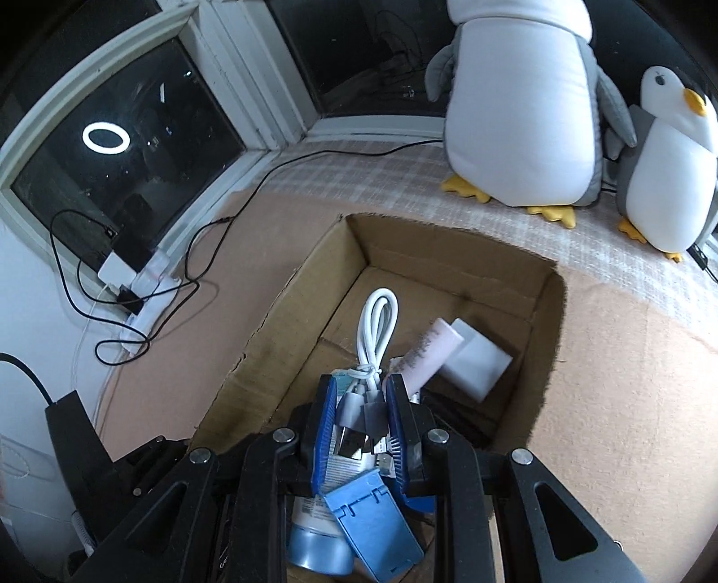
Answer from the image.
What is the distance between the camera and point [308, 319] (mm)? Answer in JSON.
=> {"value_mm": 210}
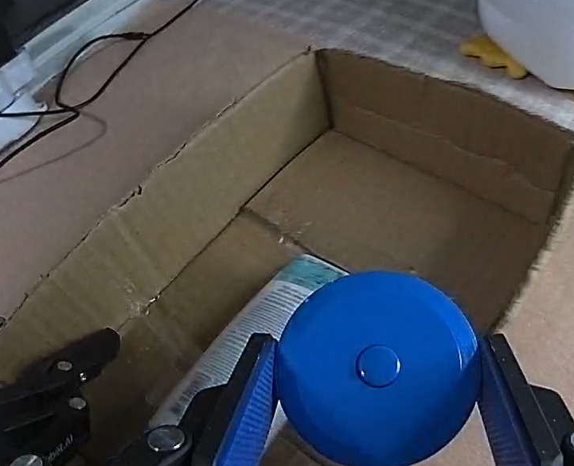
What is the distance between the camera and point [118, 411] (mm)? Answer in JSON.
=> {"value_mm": 226}
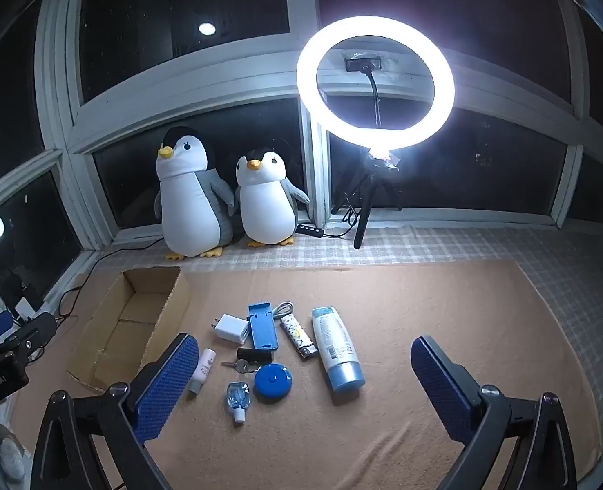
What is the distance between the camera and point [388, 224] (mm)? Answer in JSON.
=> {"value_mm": 607}
